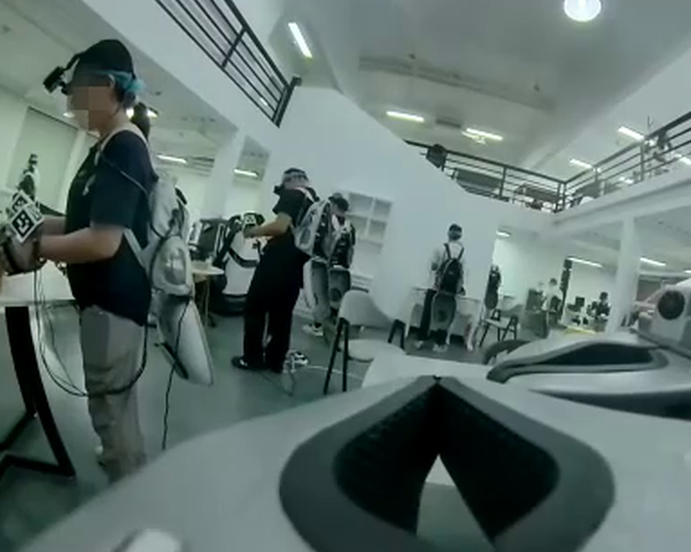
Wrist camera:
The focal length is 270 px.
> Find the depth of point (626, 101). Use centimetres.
Around 255.1 centimetres.
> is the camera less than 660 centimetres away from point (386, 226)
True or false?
True.
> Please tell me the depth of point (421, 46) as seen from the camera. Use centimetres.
I'd estimate 438.2 centimetres.
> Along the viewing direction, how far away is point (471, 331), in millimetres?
Estimated at 3507 millimetres.
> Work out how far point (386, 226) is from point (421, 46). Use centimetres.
Around 418.5 centimetres, point to point.
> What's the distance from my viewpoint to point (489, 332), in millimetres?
3777 millimetres or so.
